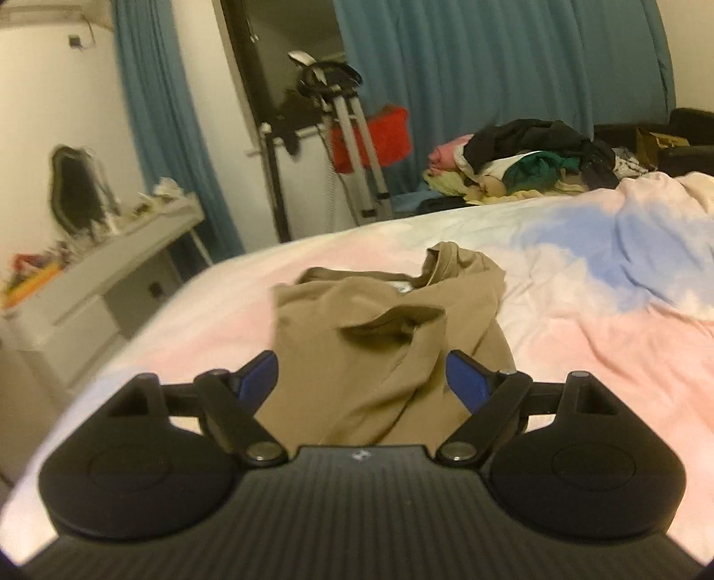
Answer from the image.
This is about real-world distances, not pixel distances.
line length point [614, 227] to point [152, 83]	2.157 m
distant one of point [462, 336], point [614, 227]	Point [614, 227]
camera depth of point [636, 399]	0.183 m
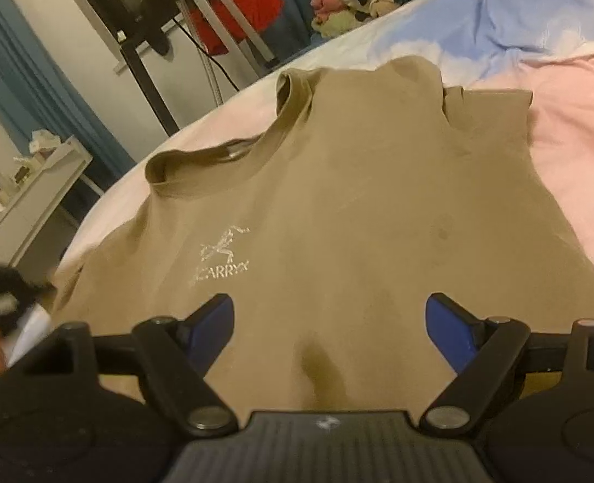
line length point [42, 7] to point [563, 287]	2.176 m
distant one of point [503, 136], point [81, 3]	Point [81, 3]
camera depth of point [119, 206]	0.605 m
